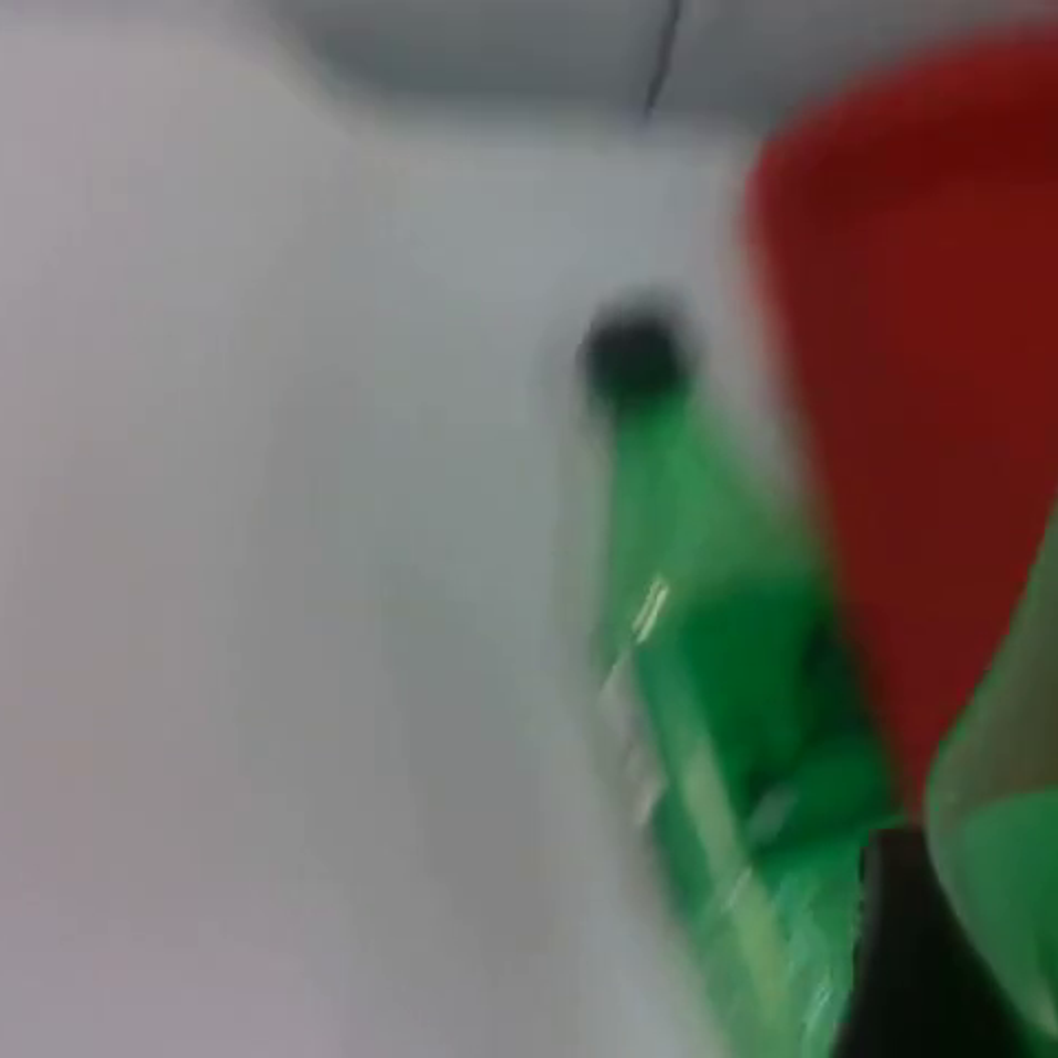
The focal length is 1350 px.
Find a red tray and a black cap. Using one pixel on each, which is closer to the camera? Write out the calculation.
Red tray: at (953, 219), depth ≈ 43.7 cm
Black cap: at (635, 358), depth ≈ 35.2 cm
Compare the depths: 35.2 < 43.7
Answer: black cap
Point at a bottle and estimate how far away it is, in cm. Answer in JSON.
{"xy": [732, 704], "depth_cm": 30.7}
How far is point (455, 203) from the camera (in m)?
0.403
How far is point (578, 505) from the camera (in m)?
0.378
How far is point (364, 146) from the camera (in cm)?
40.2
